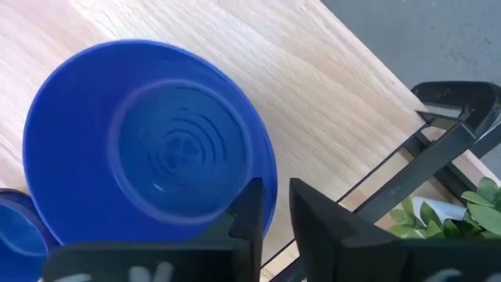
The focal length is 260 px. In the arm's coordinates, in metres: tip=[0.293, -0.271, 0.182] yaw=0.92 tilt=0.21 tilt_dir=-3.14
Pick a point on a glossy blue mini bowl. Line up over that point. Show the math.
Glossy blue mini bowl: at (146, 146)
Spot straight below the gripper: (278, 164)
Offset right in the image: about -0.074 m
Offset up in the image: about 0.009 m
Image right, in the arm's axes = (cos(yaw), sin(yaw)) = (cos(0.92), sin(0.92)) = (0.606, 0.796)
Image up, in the arm's axes = (-sin(yaw), cos(yaw)) = (-0.796, 0.606)
Move = offset right * image right + offset up * image up = -0.074 * (0.606, 0.796) + 0.009 * (-0.796, 0.606) = (-0.052, -0.053) m
New position = tip + move = (0.293, -0.271) + (-0.052, -0.053) = (0.241, -0.324) m
Length of the move = sqrt((-0.052)^2 + (-0.053)^2) = 0.074 m
Lined up already (within 0.02 m)? 0.074 >= 0.02, so no
